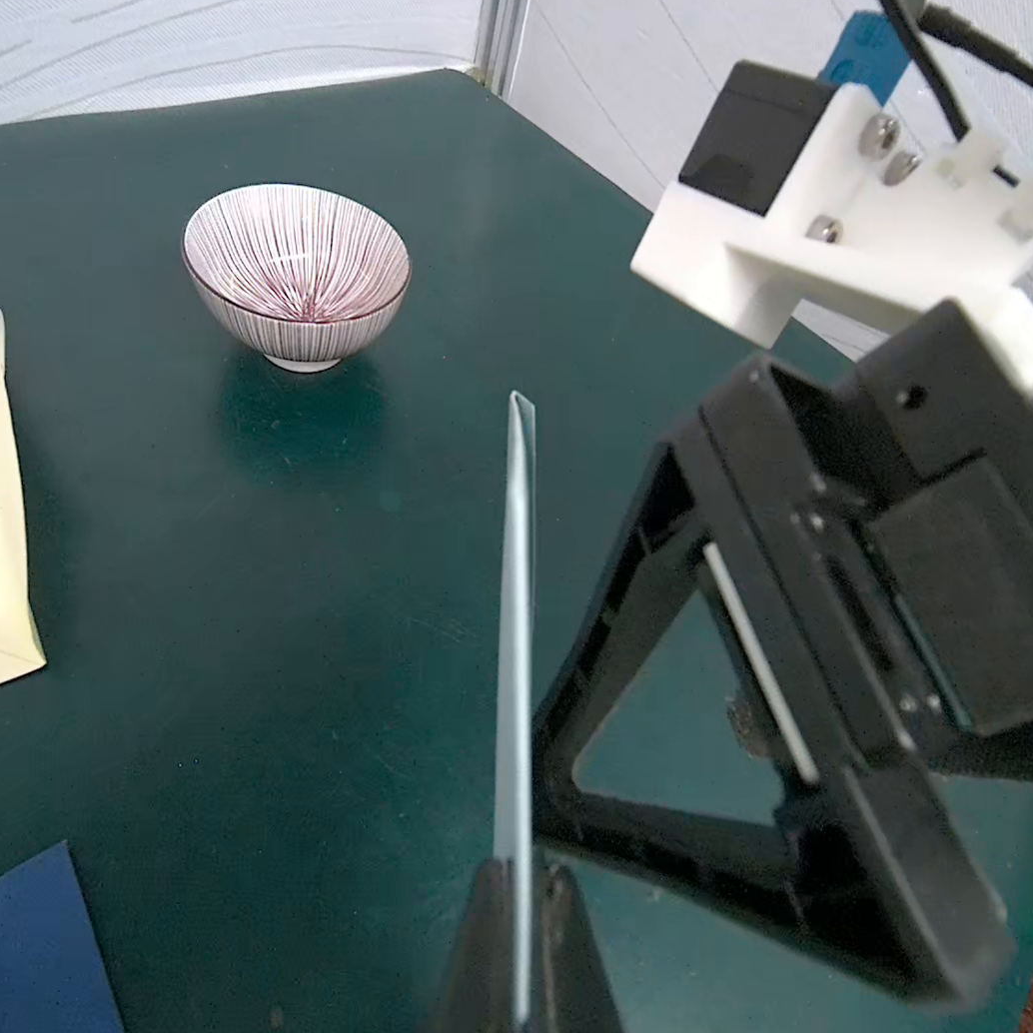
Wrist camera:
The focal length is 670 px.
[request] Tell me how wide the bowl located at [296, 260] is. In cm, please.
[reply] 11.2
